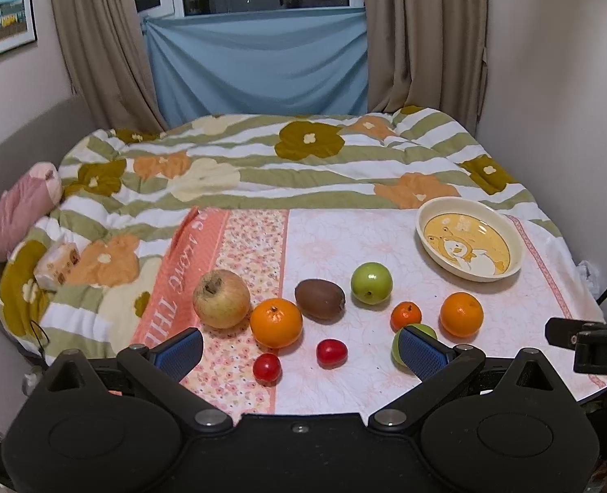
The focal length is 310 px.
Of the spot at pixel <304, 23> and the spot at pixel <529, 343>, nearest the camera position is the spot at pixel <529, 343>.
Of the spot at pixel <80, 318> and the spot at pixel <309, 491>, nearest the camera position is the spot at pixel <309, 491>.
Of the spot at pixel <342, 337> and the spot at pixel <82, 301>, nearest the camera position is the spot at pixel <342, 337>.
